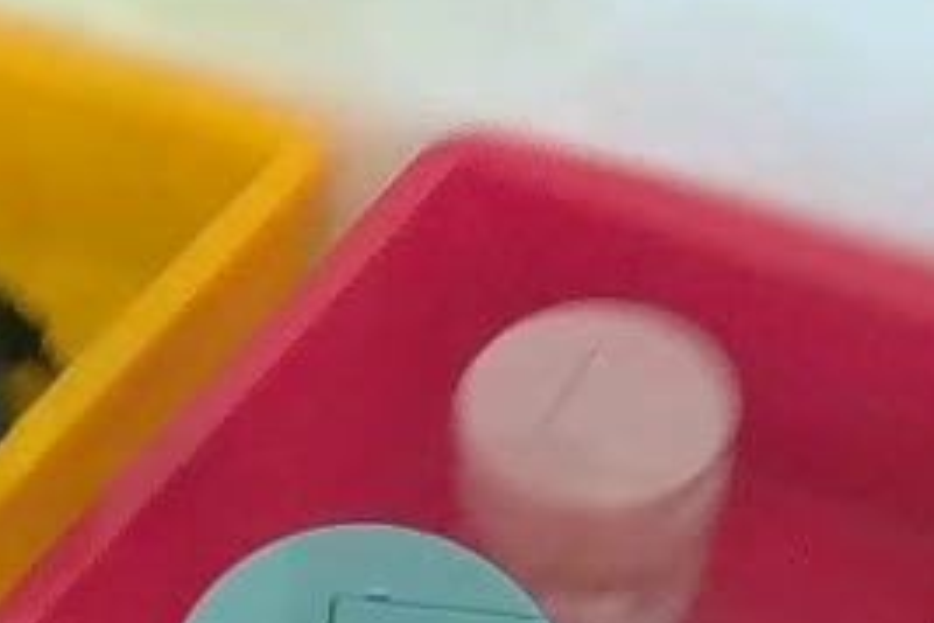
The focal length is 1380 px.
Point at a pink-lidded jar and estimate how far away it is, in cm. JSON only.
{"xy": [599, 411], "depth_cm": 25.2}
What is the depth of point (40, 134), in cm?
37.9
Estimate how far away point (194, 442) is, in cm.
27.5
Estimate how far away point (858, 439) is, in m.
0.311
